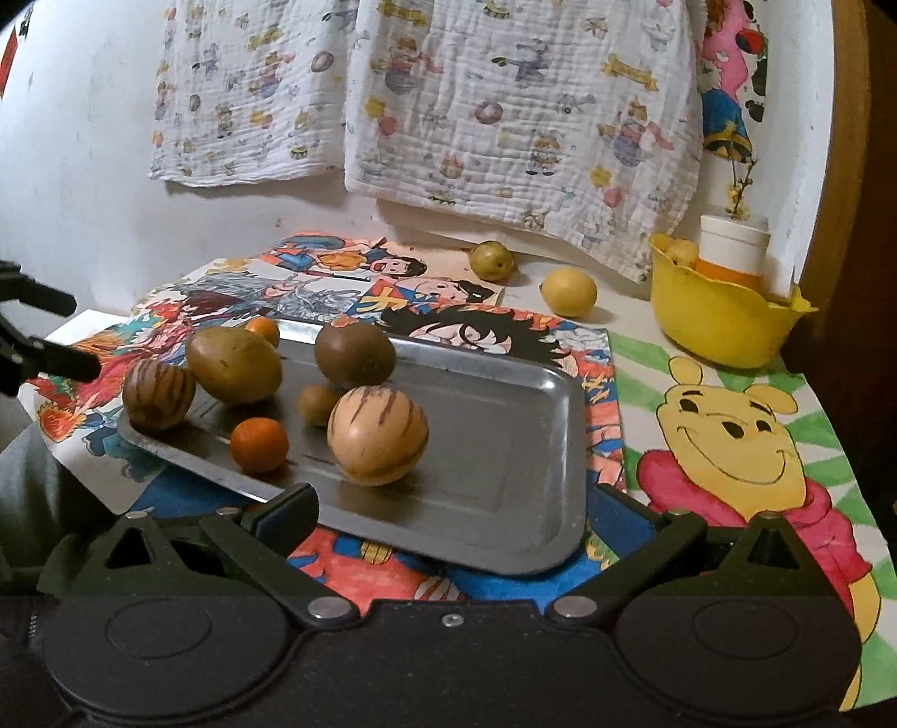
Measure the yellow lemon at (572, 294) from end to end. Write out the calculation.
Actual span ≈ 5.9 cm
Endpoints: (555, 270), (585, 314)
Apparent span = sqrt((585 - 555)^2 + (314 - 270)^2) = 53 px
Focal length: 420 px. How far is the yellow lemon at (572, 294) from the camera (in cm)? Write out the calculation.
Depth = focal length * actual span / apparent span = 420 * 5.9 / 53 = 46.8 cm
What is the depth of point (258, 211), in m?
0.645
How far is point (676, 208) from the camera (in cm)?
44.3
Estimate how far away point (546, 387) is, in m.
0.322
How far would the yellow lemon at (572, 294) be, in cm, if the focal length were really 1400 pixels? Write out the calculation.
Depth = focal length * actual span / apparent span = 1400 * 5.9 / 53 = 155.8 cm
